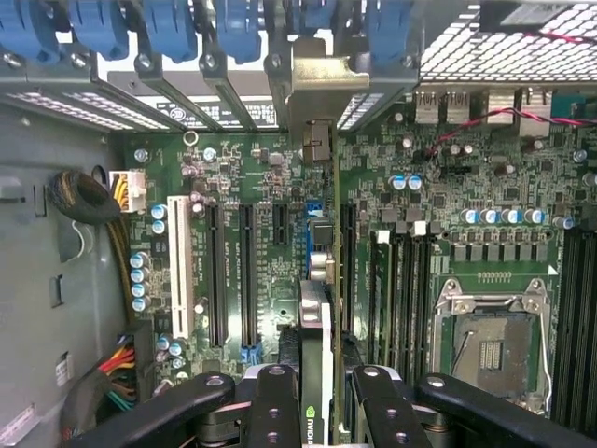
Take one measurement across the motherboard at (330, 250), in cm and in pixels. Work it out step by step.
Physical size ≈ 27.5 cm
Opposite edges: (130, 234), (561, 270)
Size in the image = sqrt((561 - 130)^2 + (270 - 234)^2) = 433 px
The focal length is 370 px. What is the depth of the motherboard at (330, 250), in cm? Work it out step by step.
Distance from the camera = focal length * physical size / size in the image = 370 * 27.5 / 433 = 23.5 cm
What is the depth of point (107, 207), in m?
0.181
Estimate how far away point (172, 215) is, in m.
0.215
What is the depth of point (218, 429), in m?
0.093
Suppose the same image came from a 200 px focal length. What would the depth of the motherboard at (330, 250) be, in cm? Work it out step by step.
Distance from the camera = focal length * physical size / size in the image = 200 * 27.5 / 433 = 12.7 cm
